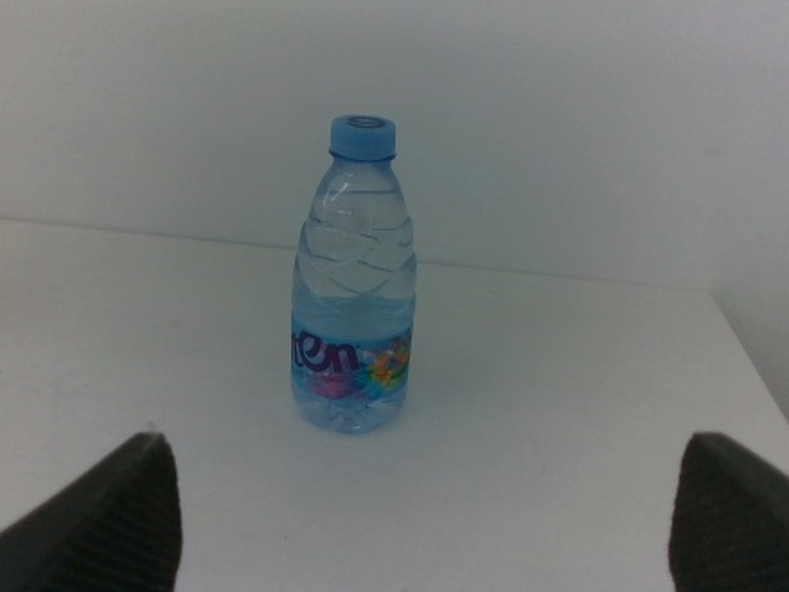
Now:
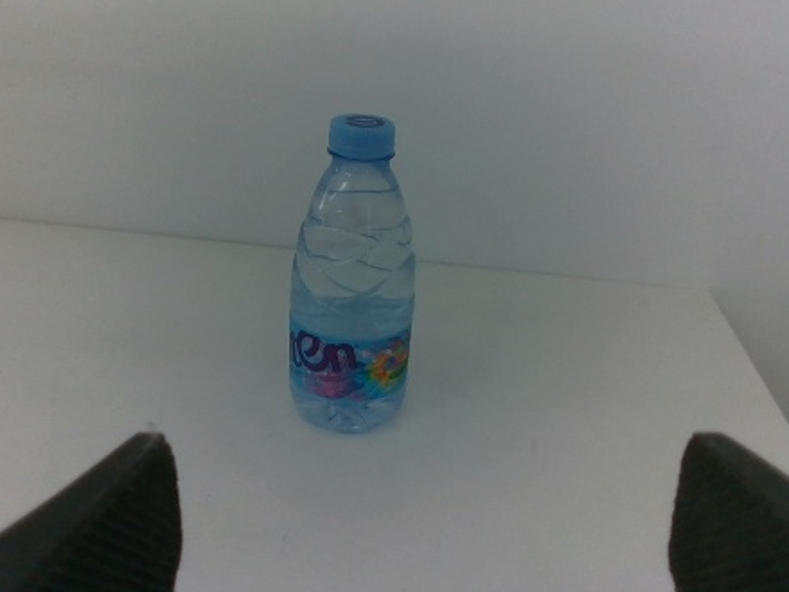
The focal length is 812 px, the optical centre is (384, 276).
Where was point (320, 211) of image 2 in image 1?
[322, 212]
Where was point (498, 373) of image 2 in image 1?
[499, 373]
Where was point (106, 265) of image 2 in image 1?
[108, 265]
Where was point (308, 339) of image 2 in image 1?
[309, 339]
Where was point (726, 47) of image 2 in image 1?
[727, 48]
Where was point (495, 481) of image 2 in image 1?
[496, 481]
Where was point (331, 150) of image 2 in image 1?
[332, 151]
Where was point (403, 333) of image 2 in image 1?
[404, 334]
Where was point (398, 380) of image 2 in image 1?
[399, 381]
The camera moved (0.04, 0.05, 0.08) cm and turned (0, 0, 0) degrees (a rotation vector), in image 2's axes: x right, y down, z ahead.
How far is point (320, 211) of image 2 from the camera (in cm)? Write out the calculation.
Match in image 1: (322, 212)
Lens distortion: small
Corrected for the turn = (322, 212) rotated by (0, 0, 0) degrees = (322, 212)
Disparity in x = 322 − 320 = 2 px, too small to triangulate
Estimated depth ≈ 39.8 cm
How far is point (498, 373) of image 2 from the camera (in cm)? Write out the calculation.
Match in image 1: (499, 373)
Lens distortion: small
Corrected for the turn = (499, 373) rotated by (0, 0, 0) degrees = (499, 373)
Disparity in x = 499 − 498 = 1 px, too small to triangulate
Estimated depth ≈ 52.1 cm
